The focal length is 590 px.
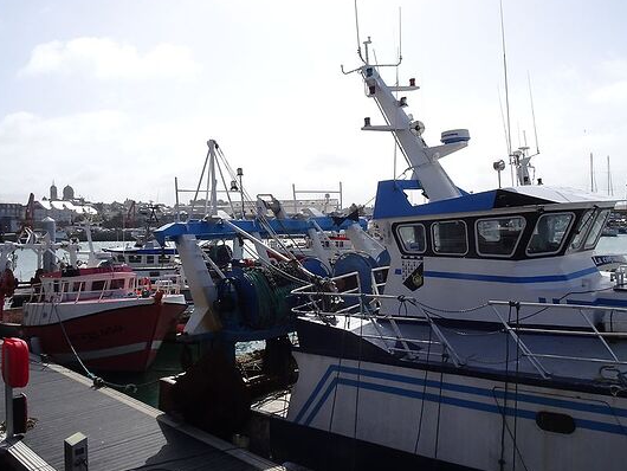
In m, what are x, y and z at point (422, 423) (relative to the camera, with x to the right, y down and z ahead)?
(1.45, 2.49, 7.77)

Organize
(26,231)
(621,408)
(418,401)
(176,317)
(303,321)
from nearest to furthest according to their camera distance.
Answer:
(621,408)
(418,401)
(303,321)
(176,317)
(26,231)

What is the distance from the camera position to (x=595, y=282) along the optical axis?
8.85 metres

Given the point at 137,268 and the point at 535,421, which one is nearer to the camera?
the point at 535,421

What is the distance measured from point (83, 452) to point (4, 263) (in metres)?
22.9

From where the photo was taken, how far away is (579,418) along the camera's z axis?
21.1ft

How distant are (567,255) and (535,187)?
3.61 feet

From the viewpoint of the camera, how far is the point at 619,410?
619cm

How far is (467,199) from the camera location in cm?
849

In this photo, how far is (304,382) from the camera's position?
9.40m

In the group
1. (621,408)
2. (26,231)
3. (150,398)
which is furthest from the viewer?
(26,231)

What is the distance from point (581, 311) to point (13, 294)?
2433 cm

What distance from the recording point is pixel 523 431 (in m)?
6.88

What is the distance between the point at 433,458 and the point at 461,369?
1.29m

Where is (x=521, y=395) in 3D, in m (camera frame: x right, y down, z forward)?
(2.46, 1.90, 6.89)

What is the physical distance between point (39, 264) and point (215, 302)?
29206mm

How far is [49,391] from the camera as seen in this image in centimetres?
1444

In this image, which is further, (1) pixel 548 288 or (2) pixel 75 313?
(2) pixel 75 313

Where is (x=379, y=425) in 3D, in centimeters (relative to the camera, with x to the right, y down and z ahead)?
(92, 267, 826)

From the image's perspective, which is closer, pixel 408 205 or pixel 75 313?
pixel 408 205

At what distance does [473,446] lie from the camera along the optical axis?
7.28 m

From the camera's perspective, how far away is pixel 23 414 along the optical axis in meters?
11.0

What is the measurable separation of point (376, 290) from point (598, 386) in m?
5.46
